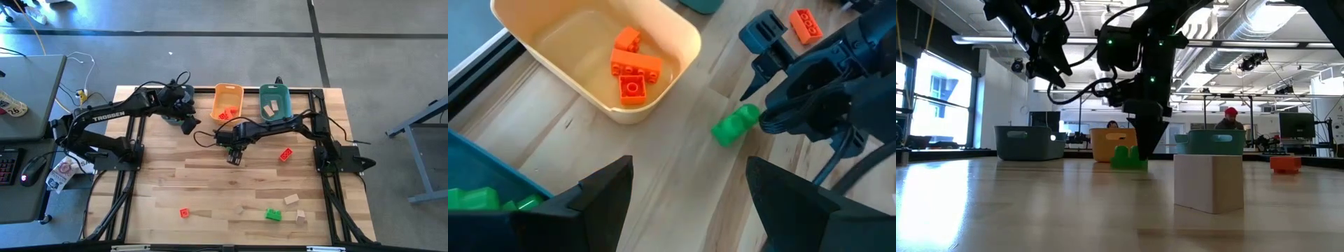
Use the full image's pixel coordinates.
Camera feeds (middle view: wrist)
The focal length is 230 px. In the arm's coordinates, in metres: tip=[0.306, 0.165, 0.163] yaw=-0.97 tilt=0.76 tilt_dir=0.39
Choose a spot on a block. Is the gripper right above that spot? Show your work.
Block: pixel (735, 125)
Going straight down, the gripper lands at: (653, 199)
Error right in the image ~ 0.101 m
Error up in the image ~ 0.093 m
Image right, in the arm's axes = (cos(yaw), sin(yaw)) = (cos(-0.97), sin(-0.97)) = (0.565, -0.825)
Image up, in the arm's axes = (-sin(yaw), cos(yaw)) = (0.825, 0.565)
Move = error right * image right + error up * image up = 0.101 * (0.565, -0.825) + 0.093 * (0.825, 0.565) = (0.134, -0.031) m
Goal = tip + move = (0.306, 0.165) + (0.134, -0.031) = (0.440, 0.134) m
Length of the move = sqrt(0.134**2 + (-0.031)**2) = 0.138 m
Lined up (within 0.02 m)? 0.138 >= 0.02, so no
